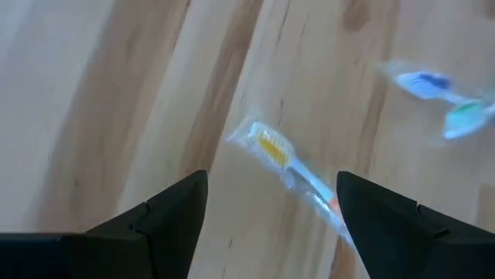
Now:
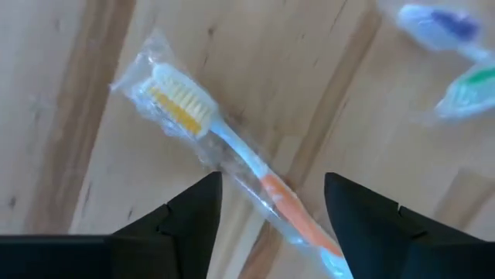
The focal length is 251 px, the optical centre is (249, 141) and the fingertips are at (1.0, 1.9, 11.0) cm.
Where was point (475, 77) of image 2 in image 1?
[461, 108]
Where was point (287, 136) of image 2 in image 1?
[341, 166]
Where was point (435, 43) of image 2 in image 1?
[425, 93]
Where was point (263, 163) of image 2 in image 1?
[327, 188]
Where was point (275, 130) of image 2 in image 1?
[333, 164]
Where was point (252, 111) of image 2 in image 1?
[315, 150]
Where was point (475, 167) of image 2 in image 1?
[491, 182]
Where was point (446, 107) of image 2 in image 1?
[448, 131]
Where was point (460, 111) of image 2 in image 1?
[459, 133]
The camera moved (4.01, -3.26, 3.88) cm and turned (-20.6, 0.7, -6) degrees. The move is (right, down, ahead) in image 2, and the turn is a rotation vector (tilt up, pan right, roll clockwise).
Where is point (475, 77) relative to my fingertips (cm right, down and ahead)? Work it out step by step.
In image 1: (461, 108)
Lens distortion: small
Without the rotation = (461, 108) rotated by (20.6, -0.7, 6) degrees = (485, 34)
Disparity in y = 34 - 77 = -43 px
Pixels from centre = 34 - 141 = -107 px
Depth = (focal length × move down - pixels from centre × move ahead) / disparity = (251 × (-3.26) - (-107) × 3.88) / (-43) = (-818.26 - (-415.16)) / (-43) = -403.1 / (-43) = 9.4 cm
Right of the camera ≈ 8.6 cm
Down from the camera ≈ -2.4 cm
From the fingertips = (right, down, depth) - fingertips = (8.6, -2.4, 9.4) - (1.0, 1.9, 11.0) = (7.6, -4.3, -1.6) cm
Between the fingers? no
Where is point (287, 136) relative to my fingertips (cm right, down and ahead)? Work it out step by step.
In image 1: (341, 166)
Lens distortion: small
Without the rotation = (341, 166) rotated by (20.6, -0.7, 6) degrees = (341, 84)
Disparity in x = 341 - 287 = 54 px
Pixels from centre = 341 - 249 = 92 px
Depth = (focal length × move right - pixels from centre × move ahead) / disparity = (251 × 4.01 - 92 × 3.88) / 54 = (1006.51 - 356.96) / 54 = 649.55 / 54 = 12.0 cm
Right of the camera = (x - centre x) × depth / focal length = (287 - 249) × 12.0 / 251 = 1.8 cm
Down from the camera = (y - centre y) × depth / focal length = (136 - 141) × 12.0 / 251 = -0.2 cm
From the fingertips = (right, down, depth) - fingertips = (1.8, -0.2, 12.0) - (1.0, 1.9, 11.0) = (0.8, -2.1, 1.0) cm
Between the fingers? no
